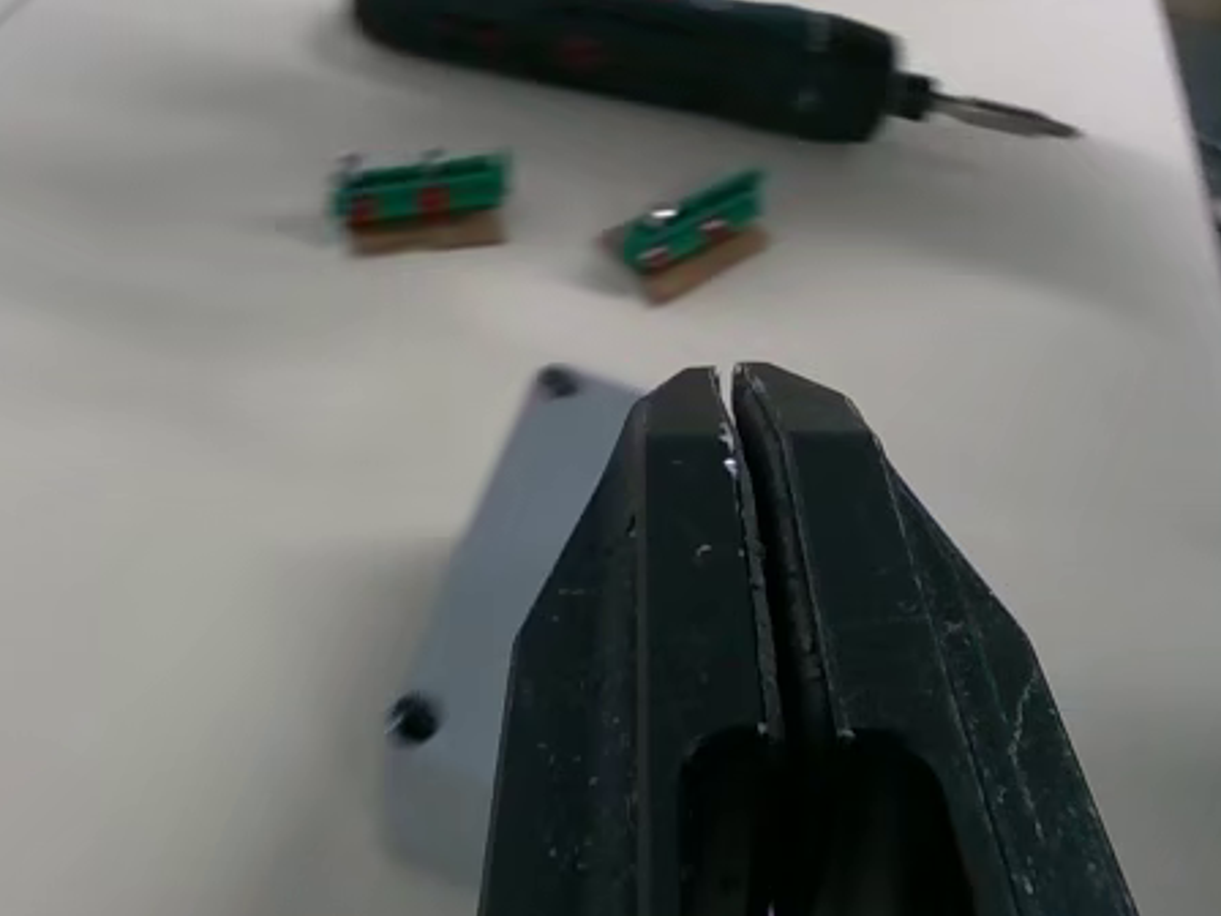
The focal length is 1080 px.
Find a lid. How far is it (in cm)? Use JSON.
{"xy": [470, 603], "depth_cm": 16.4}
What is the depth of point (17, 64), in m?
0.30
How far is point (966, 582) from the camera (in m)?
0.07
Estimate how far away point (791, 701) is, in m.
0.06
